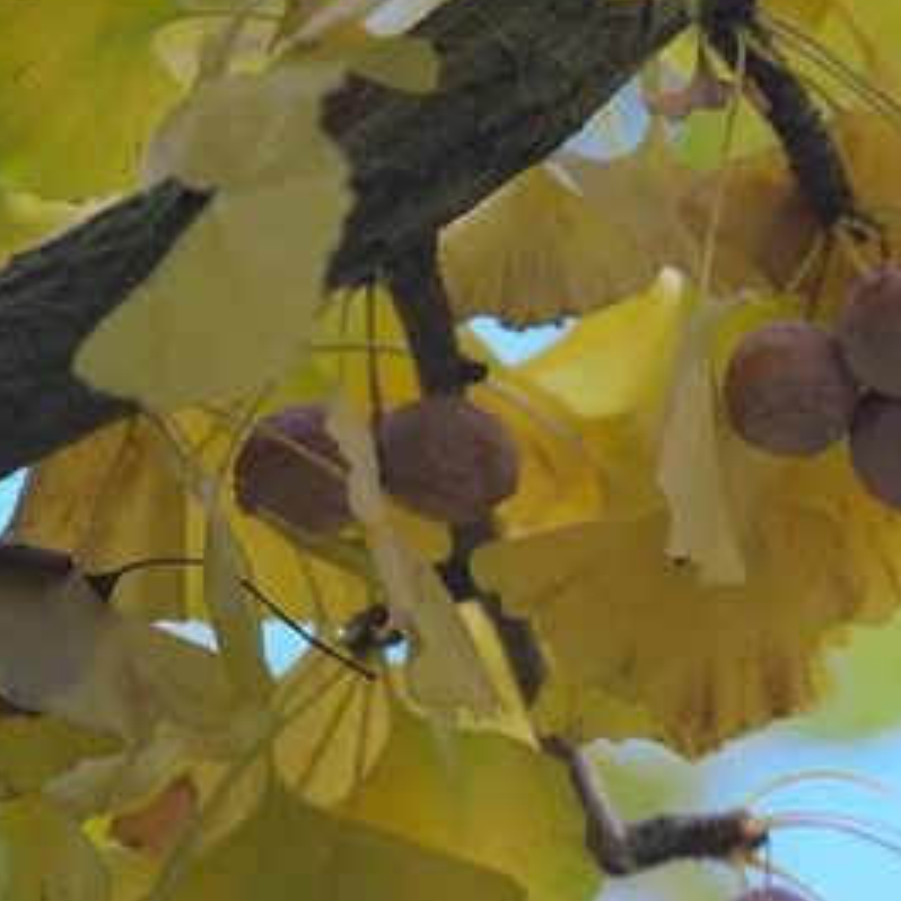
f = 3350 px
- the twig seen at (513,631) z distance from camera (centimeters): 58.3
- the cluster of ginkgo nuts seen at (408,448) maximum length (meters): 0.045
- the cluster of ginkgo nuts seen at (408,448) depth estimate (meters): 0.526
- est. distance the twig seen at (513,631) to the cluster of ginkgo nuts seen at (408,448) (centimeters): 6.5
